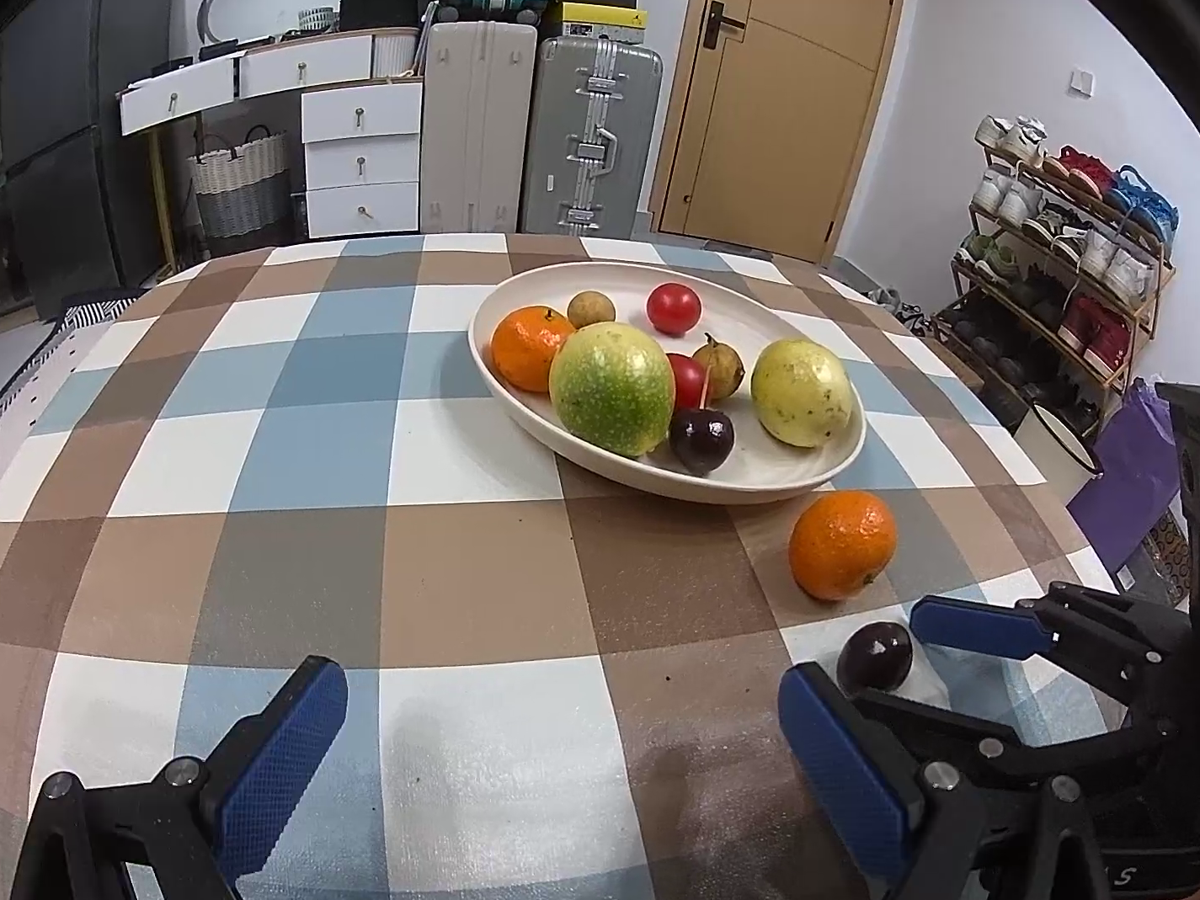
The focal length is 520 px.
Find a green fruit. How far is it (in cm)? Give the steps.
Location: (610, 380)
Endpoints: (551, 371), (673, 402)
Apparent span = sqrt((673 - 551)^2 + (402 - 371)^2) = 126 px
True span: about 5.6 cm
Distance from the camera = focal length * true span / apparent span = 520 * 5.6 / 126 = 23.1 cm
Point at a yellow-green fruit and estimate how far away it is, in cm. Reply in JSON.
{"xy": [802, 392], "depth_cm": 24.1}
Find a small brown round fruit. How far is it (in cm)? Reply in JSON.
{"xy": [591, 308], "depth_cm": 30.7}
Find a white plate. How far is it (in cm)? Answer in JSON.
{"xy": [765, 468], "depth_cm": 26.3}
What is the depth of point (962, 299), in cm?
144.5
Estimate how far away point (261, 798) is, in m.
0.068
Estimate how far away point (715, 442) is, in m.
0.236
